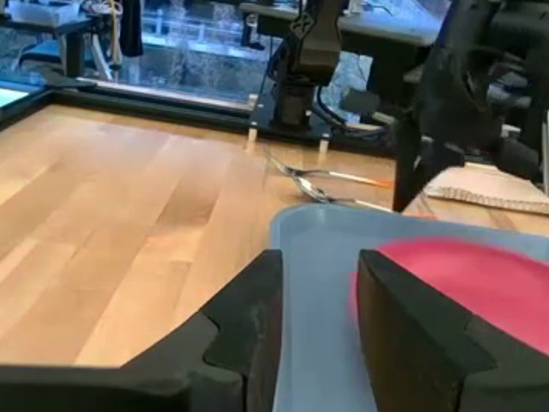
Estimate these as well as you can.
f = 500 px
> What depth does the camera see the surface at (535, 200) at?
27.0 in
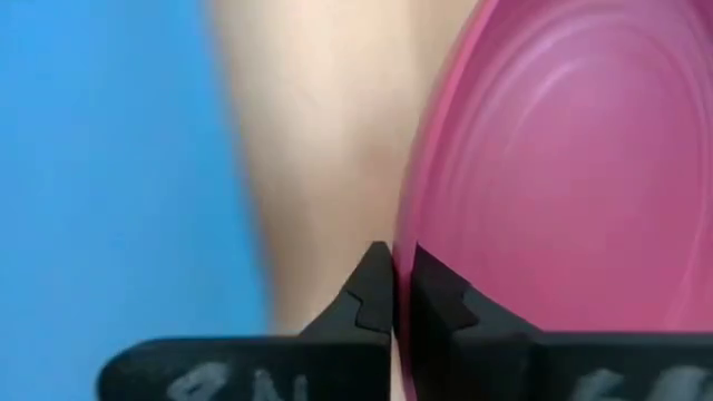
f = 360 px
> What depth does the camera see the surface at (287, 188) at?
6.9 in
